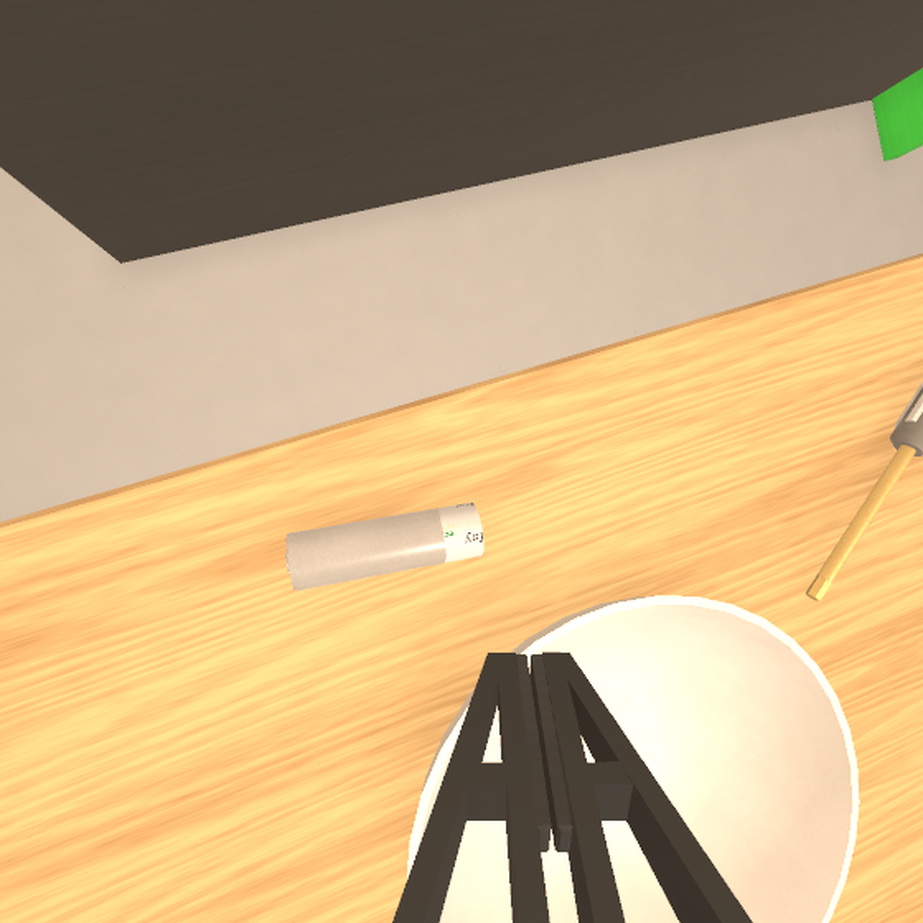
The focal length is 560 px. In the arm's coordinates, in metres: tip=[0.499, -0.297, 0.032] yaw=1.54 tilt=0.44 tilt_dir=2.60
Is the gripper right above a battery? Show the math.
Battery: at (383, 546)
Where the gripper would land: (418, 534)
Offset right in the image: about -0.012 m
Offset up in the image: about -0.003 m
Image right, in the arm's axes = (cos(yaw), sin(yaw)) = (cos(1.54), sin(1.54)) = (0.031, 1.000)
Image up, in the arm's axes = (-sin(yaw), cos(yaw)) = (-1.000, 0.031)
Move = offset right * image right + offset up * image up = -0.012 * (0.031, 1.000) + (-0.003) * (-1.000, 0.031) = (0.003, -0.012) m
Goal = tip + move = (0.499, -0.297) + (0.003, -0.012) = (0.502, -0.309) m
Length of the move = sqrt(0.003^2 + (-0.012)^2) = 0.012 m
Lined up (within 0.02 m)? 0.012 < 0.02, so yes
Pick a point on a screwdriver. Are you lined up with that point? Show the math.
Screwdriver: at (905, 447)
Where the gripper would land: (418, 534)
Offset right in the image: about 0.230 m
Offset up in the image: about 0.027 m
Image right, in the arm's axes = (cos(yaw), sin(yaw)) = (cos(1.54), sin(1.54)) = (0.031, 1.000)
Image up, in the arm's axes = (-sin(yaw), cos(yaw)) = (-1.000, 0.031)
Move = offset right * image right + offset up * image up = 0.230 * (0.031, 1.000) + 0.027 * (-1.000, 0.031) = (-0.020, 0.231) m
Goal = tip + move = (0.499, -0.297) + (-0.020, 0.231) = (0.479, -0.066) m
Length of the move = sqrt((-0.020)^2 + 0.231^2) = 0.232 m
Lined up (within 0.02 m)? 0.232 >= 0.02, so no
